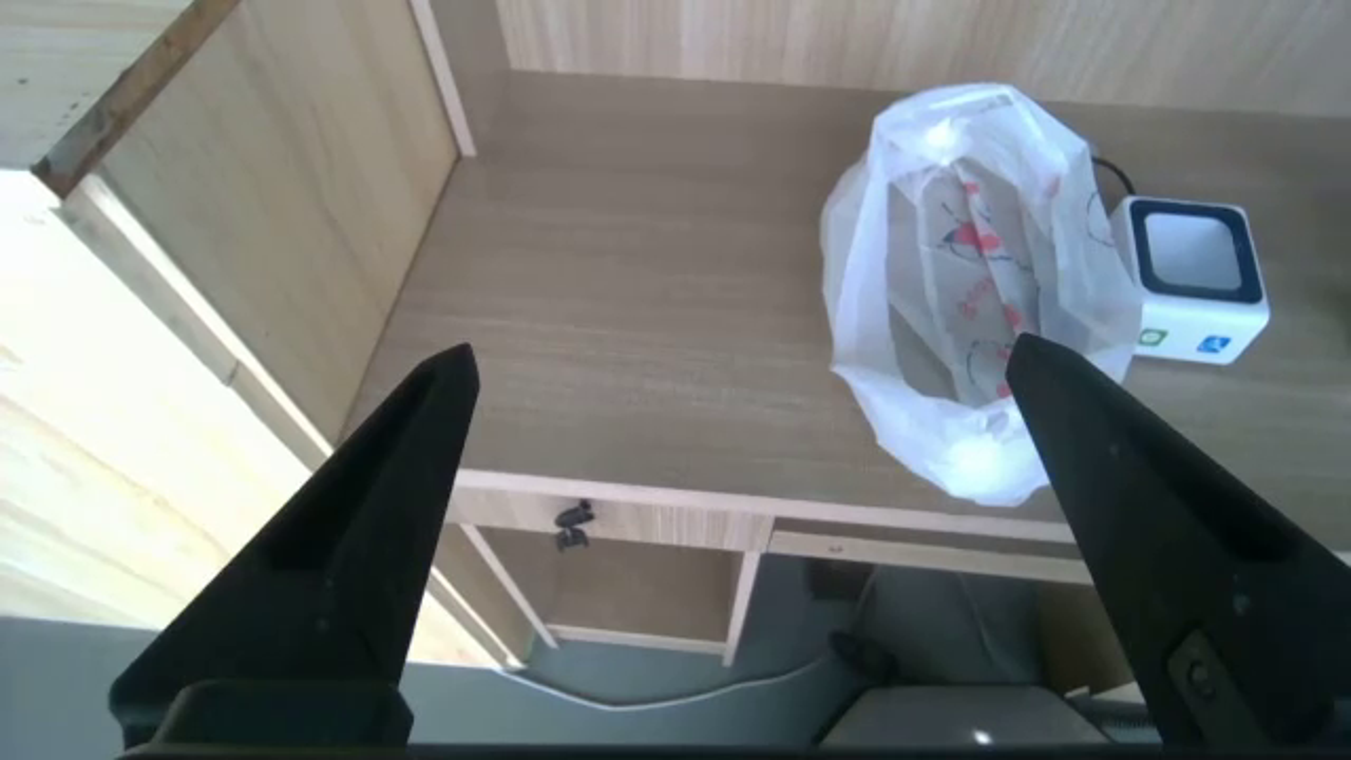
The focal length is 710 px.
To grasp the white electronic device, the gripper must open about 9.2 centimeters.
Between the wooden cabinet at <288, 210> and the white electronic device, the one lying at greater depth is the white electronic device.
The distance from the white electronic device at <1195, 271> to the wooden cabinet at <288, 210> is 62.6 centimeters.
